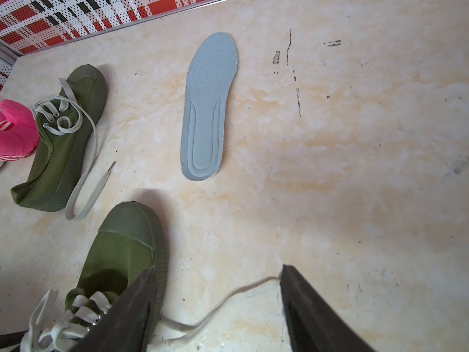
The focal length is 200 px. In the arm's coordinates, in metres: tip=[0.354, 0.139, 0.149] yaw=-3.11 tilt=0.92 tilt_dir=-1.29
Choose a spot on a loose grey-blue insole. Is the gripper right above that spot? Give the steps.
Loose grey-blue insole: pixel (206, 104)
Spot straight below the gripper: (255, 275)
Gap right in the picture ≈ -0.058 m
Gap up in the picture ≈ 0.222 m
Picture right, in the arm's axes = (cos(yaw), sin(yaw)) = (cos(-3.11), sin(-3.11)) = (-1.000, -0.032)
Picture up, in the arm's axes = (-sin(yaw), cos(yaw)) = (0.032, -1.000)
Move = gap right · picture right + gap up · picture up = -0.058 · (-1.000, -0.032) + 0.222 · (0.032, -1.000) = (0.065, -0.220) m
Target = tip + move = (0.354, 0.139) + (0.065, -0.220) = (0.419, -0.081) m
Length of the move = √(0.065² + (-0.220)²) = 0.229 m
Lined up (within 0.02 m)? 0.229 ≥ 0.02, so no
